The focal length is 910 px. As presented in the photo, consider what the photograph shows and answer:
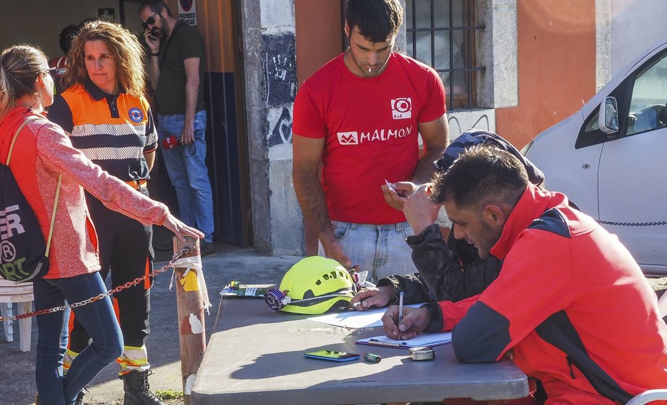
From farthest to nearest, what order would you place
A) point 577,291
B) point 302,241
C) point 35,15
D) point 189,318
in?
point 35,15 → point 302,241 → point 189,318 → point 577,291

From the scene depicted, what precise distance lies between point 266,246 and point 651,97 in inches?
132

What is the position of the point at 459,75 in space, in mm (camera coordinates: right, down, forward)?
(1210, -1220, 8753)

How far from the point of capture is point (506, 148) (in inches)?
122

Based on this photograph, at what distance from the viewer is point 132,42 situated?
4584 mm

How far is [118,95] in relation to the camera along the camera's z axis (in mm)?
4504

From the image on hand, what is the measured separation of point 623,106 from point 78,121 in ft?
13.1

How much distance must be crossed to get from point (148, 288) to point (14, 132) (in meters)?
1.15

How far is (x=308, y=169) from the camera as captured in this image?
4.14 m

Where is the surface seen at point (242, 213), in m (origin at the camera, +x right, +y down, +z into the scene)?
(-0.81, 0.10, 8.12)

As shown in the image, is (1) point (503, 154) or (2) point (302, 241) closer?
(1) point (503, 154)

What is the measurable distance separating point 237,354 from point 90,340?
2095 millimetres

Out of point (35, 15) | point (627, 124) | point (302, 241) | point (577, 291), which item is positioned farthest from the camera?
point (35, 15)

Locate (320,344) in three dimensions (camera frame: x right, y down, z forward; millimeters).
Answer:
(-41, 446, 2845)

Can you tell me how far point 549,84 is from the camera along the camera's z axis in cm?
897

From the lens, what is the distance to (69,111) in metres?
4.38

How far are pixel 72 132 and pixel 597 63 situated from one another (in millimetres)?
6345

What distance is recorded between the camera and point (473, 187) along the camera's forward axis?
274 centimetres

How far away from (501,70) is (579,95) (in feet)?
3.39

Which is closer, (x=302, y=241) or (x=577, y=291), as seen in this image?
(x=577, y=291)

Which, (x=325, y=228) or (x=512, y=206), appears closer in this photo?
(x=512, y=206)

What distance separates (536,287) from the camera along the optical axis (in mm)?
2507

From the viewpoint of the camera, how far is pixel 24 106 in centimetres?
391
